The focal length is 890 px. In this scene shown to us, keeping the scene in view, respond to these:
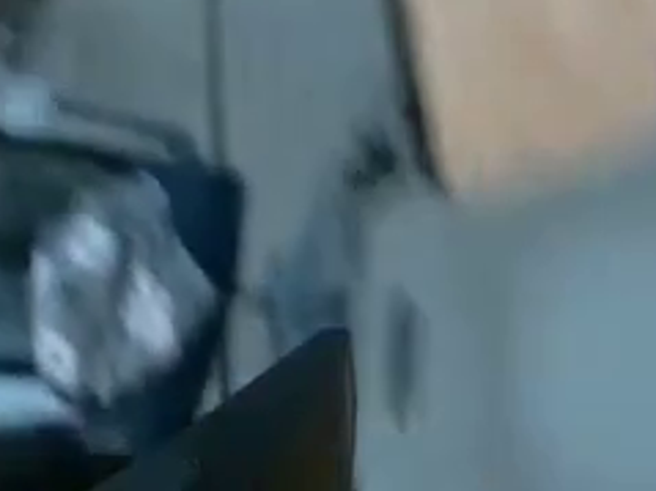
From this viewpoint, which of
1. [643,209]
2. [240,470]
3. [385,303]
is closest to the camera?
[240,470]

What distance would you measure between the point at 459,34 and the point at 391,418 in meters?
0.233

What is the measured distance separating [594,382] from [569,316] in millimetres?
33

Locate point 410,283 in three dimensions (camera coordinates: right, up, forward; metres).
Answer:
(0.038, -0.017, 0.404)

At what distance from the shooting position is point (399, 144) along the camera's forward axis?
0.530 metres

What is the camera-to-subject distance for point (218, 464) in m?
0.072

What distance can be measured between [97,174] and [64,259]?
0.601 feet

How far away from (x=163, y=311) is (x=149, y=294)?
0.038 meters

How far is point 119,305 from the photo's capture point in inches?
63.50

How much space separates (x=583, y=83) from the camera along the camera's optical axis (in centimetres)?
41.3

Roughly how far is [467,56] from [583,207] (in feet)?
0.508

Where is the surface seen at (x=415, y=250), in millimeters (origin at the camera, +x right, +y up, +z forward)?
(41, -2, 403)

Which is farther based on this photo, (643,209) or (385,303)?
(385,303)

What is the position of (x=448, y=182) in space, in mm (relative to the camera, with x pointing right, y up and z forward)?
(68, 35, 490)

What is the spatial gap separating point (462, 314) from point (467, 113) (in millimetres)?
127

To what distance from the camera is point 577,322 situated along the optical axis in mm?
387

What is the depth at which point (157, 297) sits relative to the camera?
5.250ft

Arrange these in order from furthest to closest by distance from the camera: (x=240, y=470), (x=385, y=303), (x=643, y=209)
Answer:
(x=385, y=303) > (x=643, y=209) > (x=240, y=470)

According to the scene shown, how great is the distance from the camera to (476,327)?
1.375 feet

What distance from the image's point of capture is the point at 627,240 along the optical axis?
14.66 inches

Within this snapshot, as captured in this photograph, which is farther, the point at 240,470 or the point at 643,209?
the point at 643,209

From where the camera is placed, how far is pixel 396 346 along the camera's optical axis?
39.7cm
